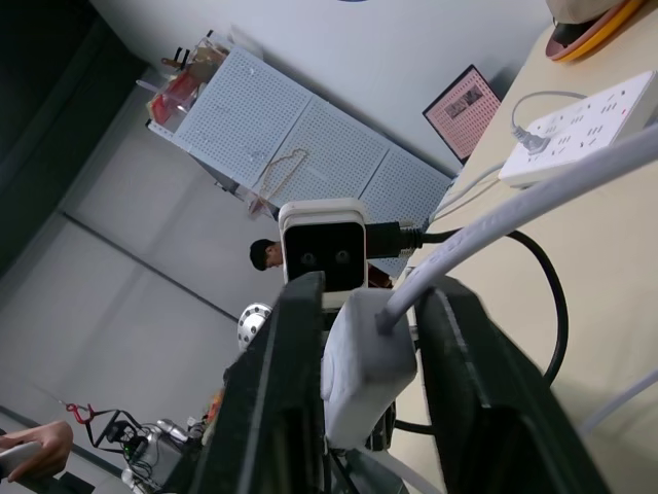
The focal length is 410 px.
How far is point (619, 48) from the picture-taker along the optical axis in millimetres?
504

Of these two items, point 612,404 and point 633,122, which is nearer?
point 612,404

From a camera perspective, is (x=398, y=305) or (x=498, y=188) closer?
(x=398, y=305)

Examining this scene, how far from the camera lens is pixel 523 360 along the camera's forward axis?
65 millimetres

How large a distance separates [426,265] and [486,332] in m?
0.016

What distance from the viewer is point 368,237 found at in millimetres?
238

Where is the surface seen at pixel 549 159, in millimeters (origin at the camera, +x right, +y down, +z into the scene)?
(241, -94, 430)

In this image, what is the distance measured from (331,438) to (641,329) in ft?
0.798

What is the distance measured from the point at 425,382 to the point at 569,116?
18.83 inches

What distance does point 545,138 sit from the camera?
459 millimetres

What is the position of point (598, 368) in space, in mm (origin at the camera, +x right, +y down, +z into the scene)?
(178, 79, 260)

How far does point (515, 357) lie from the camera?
6.5 centimetres

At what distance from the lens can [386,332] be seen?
0.289 feet

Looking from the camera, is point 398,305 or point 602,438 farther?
point 602,438

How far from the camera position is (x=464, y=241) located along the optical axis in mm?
70

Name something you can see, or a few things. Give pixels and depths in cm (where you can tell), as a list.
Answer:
- switch (362, 364): 8.5 cm
- person (265, 252)

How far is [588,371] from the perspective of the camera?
26.5cm

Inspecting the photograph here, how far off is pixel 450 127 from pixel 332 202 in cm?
128.4
